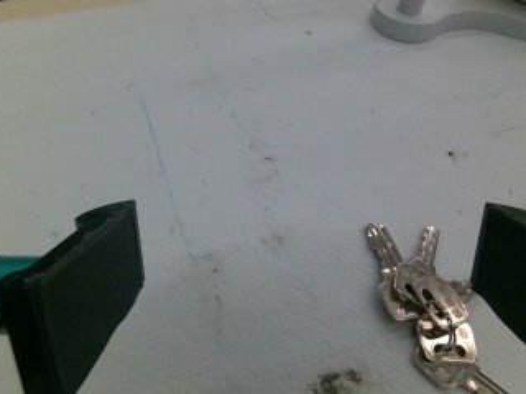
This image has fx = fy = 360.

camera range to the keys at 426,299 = 158 mm.
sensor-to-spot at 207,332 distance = 158 mm.
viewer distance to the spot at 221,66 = 268 mm.
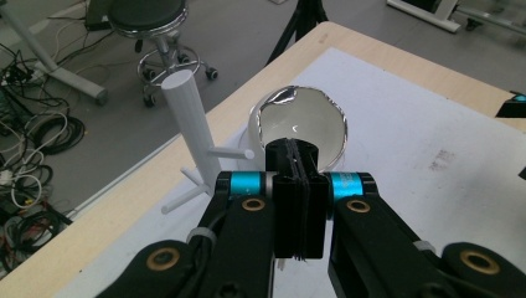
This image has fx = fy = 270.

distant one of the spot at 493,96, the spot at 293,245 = The spot at 493,96.
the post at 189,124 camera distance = 177 mm.
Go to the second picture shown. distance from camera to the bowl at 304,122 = 400 mm.
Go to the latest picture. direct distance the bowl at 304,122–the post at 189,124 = 250 mm.
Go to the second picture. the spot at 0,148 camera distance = 1238 mm.
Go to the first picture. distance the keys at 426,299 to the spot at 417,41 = 227 mm.
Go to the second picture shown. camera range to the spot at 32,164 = 1191 mm.
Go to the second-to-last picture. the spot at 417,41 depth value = 291 mm.
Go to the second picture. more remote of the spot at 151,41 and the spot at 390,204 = The spot at 151,41.
